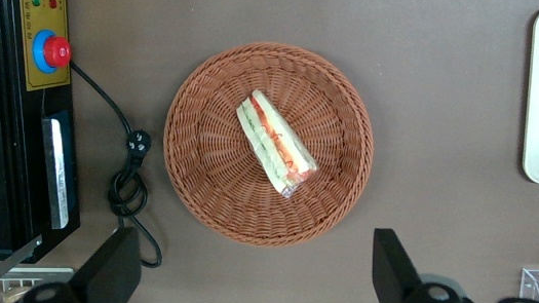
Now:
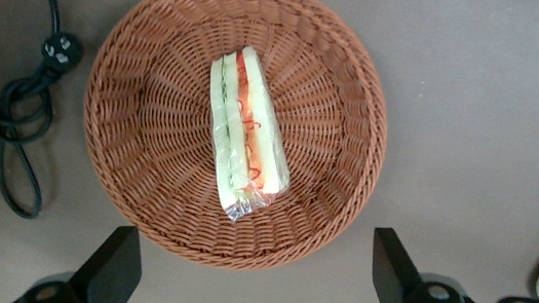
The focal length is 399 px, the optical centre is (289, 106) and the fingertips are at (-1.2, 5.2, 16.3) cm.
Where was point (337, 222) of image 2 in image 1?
[359, 179]
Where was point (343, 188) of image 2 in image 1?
[354, 155]
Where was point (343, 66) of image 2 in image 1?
[319, 76]
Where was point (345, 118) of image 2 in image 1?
[337, 109]
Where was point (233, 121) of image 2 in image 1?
[264, 139]
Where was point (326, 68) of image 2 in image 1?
[310, 82]
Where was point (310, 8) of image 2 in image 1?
[282, 51]
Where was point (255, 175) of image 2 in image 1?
[290, 165]
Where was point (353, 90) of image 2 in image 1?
[333, 89]
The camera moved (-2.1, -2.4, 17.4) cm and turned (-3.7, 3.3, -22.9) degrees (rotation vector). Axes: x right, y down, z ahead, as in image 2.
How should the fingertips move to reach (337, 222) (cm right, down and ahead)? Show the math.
In image 1: (359, 179)
Lens distortion: small
Without the rotation = (359, 179) rotated by (3.7, -3.3, 22.9) degrees = (307, 169)
Shift in y = 169 − 222 = -53 px
Pixels from centre = 169 − 106 = 63 px
Depth = (focal length × move down − pixels from centre × move ahead) / shift = (399 × (-2.4) − 63 × 17.4) / (-53) = (-957.6 − 1096.2) / (-53) = -2053.8 / (-53) = 38.8 cm
Right of the camera = (x − centre x) × depth / focal length = (337 − 289) × 38.8 / 399 = 4.7 cm
Down from the camera = (y − centre y) × depth / focal length = (222 − 106) × 38.8 / 399 = 11.3 cm
From the fingertips = (right, down, depth) − fingertips = (4.7, 11.3, 38.8) − (-1.2, 5.2, 16.3) = (5.9, 6.1, 22.5) cm
Is that point where the fingertips would close? no
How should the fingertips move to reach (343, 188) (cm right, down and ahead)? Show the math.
In image 1: (354, 155)
Lens distortion: small
Without the rotation = (354, 155) rotated by (3.7, -3.3, 22.9) degrees = (312, 146)
Shift in y = 146 − 188 = -42 px
Pixels from centre = 146 − 106 = 40 px
Depth = (focal length × move down − pixels from centre × move ahead) / shift = (399 × (-2.4) − 40 × 17.4) / (-42) = (-957.6 − 696) / (-42) = -1653.6 / (-42) = 39.4 cm
Right of the camera = (x − centre x) × depth / focal length = (343 − 289) × 39.4 / 399 = 5.3 cm
Down from the camera = (y − centre y) × depth / focal length = (188 − 106) × 39.4 / 399 = 8.1 cm
From the fingertips = (right, down, depth) − fingertips = (5.3, 8.1, 39.4) − (-1.2, 5.2, 16.3) = (6.5, 2.9, 23.1) cm
Is that point where the fingertips would close? no
